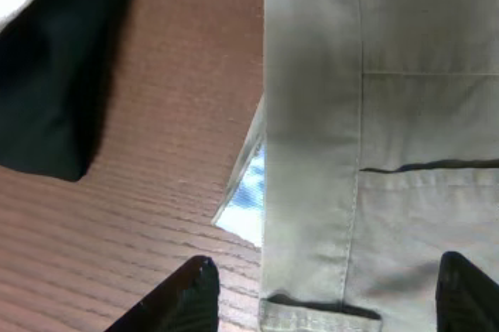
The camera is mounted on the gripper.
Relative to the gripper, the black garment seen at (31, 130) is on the left.
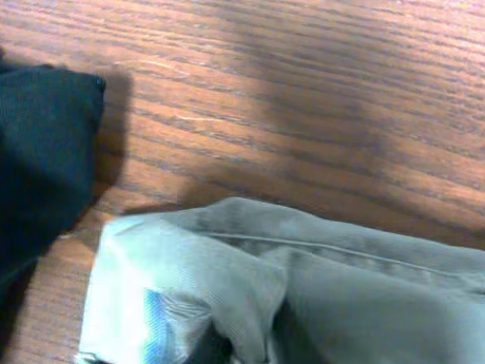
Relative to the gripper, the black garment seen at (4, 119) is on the left.
